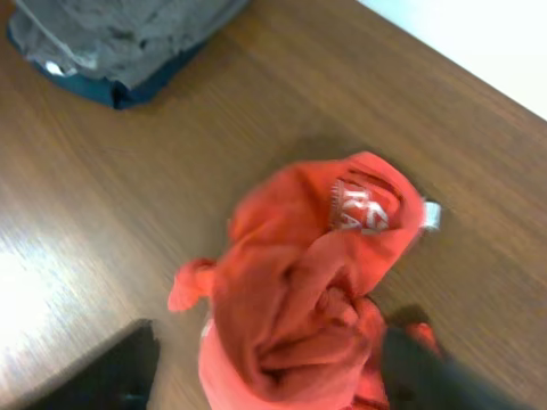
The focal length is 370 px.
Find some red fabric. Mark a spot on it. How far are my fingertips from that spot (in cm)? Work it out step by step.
Where the fingertips would meet: pixel (267, 340), depth ~ 9.5 cm
Red fabric: pixel (325, 223), depth ~ 37.8 cm
Forward = object depth - fingertip depth = 37.8 - 9.5 = 28.3 cm
Right of the fingertips ~ 5.9 cm
Down from the fingertips ~ -1.5 cm
Distance = sqrt(forward**2 + right**2 + down**2) = sqrt(28.3**2 + 5.9**2 + (-1.5)**2) = 28.9 cm
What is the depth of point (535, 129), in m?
0.399
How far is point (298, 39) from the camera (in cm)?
49.4
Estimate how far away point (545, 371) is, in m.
0.333
